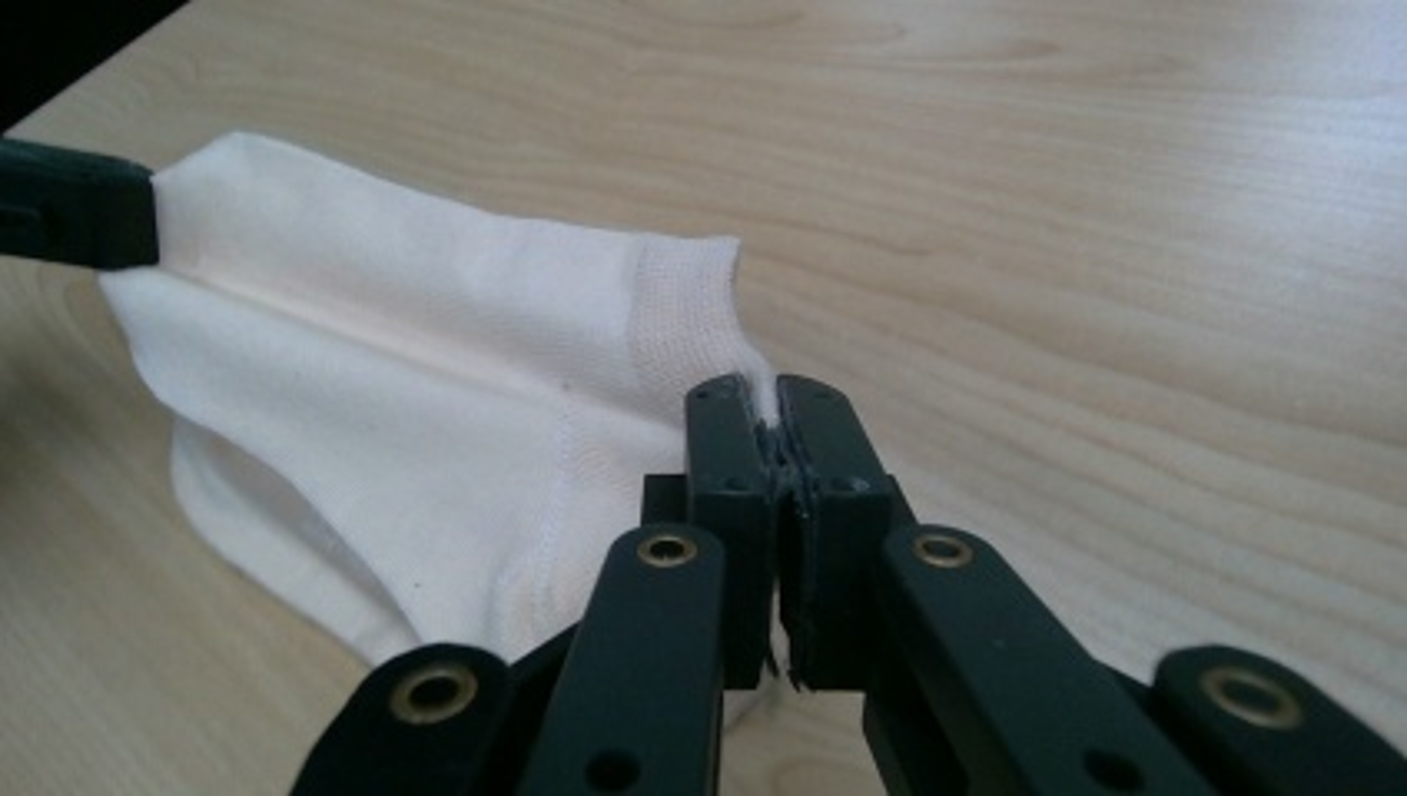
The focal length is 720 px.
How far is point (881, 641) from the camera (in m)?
0.076
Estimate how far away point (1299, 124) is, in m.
0.188
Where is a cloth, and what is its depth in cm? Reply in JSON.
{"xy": [423, 359], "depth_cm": 14.6}
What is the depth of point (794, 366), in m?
0.183
